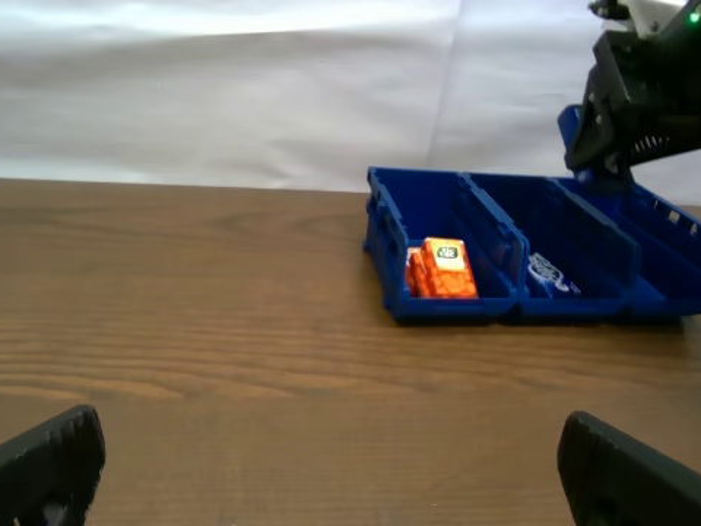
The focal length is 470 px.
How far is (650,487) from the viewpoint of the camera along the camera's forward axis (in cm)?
6.9

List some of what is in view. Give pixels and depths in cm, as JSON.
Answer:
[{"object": "tray", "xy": [682, 249], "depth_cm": 45.9}]

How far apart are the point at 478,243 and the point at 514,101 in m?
0.25

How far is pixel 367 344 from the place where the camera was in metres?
0.37

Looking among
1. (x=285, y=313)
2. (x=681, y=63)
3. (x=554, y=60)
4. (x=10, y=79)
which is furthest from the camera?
(x=554, y=60)

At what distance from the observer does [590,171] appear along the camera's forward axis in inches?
15.21

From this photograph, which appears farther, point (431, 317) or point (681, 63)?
point (431, 317)

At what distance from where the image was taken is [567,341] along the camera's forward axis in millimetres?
410

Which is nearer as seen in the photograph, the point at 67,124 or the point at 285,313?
the point at 285,313

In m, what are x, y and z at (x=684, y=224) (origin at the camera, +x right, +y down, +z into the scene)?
(0.310, -0.036, 0.458)

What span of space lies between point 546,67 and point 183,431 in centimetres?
55.6

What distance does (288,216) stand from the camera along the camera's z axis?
1.786 feet

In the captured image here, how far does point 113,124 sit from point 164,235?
0.551ft

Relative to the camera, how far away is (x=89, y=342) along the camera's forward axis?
33.8 cm

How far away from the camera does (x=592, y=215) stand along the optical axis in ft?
1.45

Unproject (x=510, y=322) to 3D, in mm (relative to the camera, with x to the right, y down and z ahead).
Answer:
(139, 52, 421)

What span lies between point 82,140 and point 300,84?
0.27 metres

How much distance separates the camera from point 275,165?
587 mm
